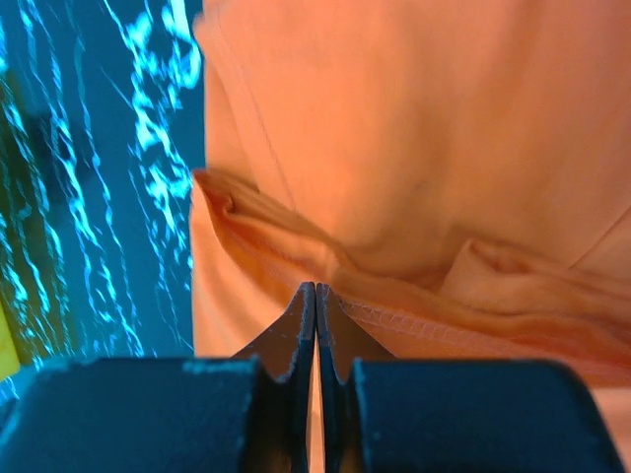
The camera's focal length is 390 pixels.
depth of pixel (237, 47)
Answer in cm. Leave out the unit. 15.3
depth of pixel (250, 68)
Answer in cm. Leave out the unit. 15.5
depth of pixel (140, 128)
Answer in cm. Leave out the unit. 22.5
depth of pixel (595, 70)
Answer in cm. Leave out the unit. 10.6
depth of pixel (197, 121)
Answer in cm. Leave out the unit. 20.0
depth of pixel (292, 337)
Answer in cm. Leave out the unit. 9.2
